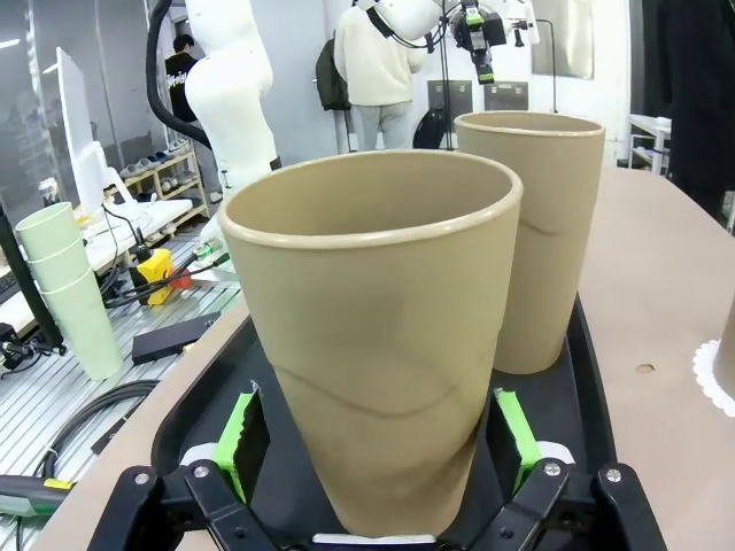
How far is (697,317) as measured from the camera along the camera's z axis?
0.286m

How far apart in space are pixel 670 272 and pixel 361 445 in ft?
1.303

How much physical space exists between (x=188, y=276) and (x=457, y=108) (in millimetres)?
3523

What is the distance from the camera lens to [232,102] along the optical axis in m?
0.574

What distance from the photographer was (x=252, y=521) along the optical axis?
0.077 metres

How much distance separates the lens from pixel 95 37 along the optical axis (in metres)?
2.220

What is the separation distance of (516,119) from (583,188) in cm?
7.8

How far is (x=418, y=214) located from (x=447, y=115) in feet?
12.660

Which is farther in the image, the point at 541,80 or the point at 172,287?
the point at 541,80

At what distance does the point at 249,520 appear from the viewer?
0.077 m

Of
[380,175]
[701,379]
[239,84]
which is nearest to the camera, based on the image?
[380,175]

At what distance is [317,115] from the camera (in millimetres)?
3868

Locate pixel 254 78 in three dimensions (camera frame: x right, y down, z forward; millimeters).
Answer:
(-184, -334, 597)

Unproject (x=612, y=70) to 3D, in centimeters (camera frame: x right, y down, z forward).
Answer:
(228.2, -201.5, 304.4)

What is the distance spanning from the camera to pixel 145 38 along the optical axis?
271.2 cm

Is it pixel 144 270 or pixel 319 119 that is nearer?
pixel 144 270

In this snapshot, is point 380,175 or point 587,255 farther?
point 587,255

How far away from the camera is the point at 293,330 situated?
100 mm

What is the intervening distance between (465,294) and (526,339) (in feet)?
0.557

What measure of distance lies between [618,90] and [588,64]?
38.0cm

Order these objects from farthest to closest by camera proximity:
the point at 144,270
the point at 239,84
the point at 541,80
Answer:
the point at 541,80, the point at 144,270, the point at 239,84

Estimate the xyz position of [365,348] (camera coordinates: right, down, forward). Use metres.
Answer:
(-0.001, 0.014, 0.096)

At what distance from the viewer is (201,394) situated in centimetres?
26.1
